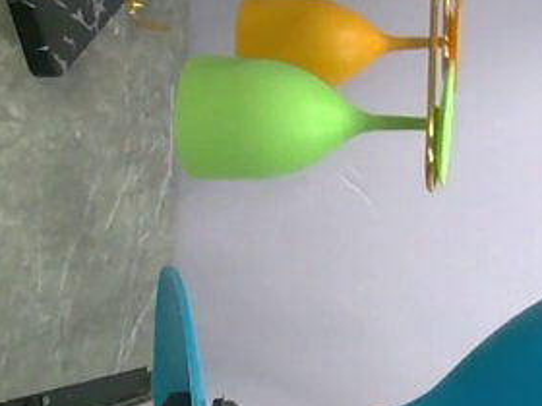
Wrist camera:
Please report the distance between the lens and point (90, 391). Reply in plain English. From the lens, point (90, 391) is about 667mm away.
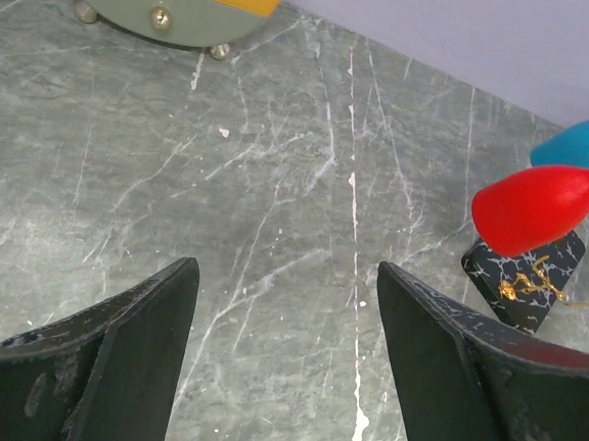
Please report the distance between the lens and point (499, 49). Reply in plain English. From the lens, point (499, 49) is about 678mm away.
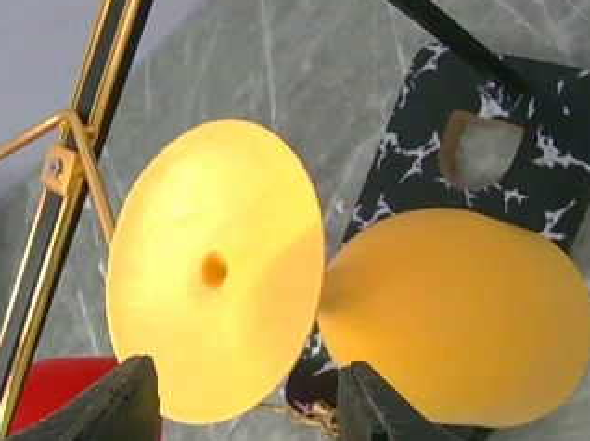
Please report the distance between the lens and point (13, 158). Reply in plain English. From the lens, point (13, 158) is about 781mm away.
